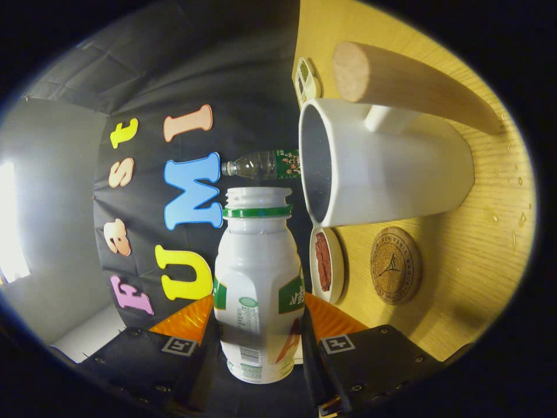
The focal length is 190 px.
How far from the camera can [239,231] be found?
94mm

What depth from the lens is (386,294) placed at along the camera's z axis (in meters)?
0.15

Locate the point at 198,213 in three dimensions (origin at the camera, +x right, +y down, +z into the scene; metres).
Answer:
(-0.343, 0.023, 0.771)

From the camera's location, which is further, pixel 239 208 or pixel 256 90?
pixel 256 90

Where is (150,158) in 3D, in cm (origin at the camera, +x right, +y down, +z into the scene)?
(-63.0, -30.2, 76.6)

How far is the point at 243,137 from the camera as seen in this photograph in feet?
2.46

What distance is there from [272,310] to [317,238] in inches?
12.41

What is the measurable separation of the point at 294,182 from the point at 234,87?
0.59m

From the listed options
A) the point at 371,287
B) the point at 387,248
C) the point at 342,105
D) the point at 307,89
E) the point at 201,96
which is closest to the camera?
the point at 342,105

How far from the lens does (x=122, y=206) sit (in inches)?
30.86

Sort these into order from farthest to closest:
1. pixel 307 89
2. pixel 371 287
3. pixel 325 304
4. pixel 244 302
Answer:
pixel 307 89 > pixel 371 287 > pixel 325 304 > pixel 244 302

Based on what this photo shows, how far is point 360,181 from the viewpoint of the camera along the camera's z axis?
0.07m

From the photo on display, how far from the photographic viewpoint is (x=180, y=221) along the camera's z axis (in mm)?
775

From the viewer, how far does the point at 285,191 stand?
102 millimetres

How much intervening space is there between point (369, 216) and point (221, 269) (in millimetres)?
79

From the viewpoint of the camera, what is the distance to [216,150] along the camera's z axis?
0.76 metres

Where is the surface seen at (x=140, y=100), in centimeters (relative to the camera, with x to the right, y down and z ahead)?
(-72.7, -70.5, 66.2)

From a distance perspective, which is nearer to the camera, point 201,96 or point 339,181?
point 339,181

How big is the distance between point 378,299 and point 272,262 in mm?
158

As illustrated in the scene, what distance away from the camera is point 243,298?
0.09 metres

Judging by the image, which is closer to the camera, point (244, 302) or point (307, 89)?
point (244, 302)

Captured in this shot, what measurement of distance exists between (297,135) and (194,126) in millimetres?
474

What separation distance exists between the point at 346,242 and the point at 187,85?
999 mm
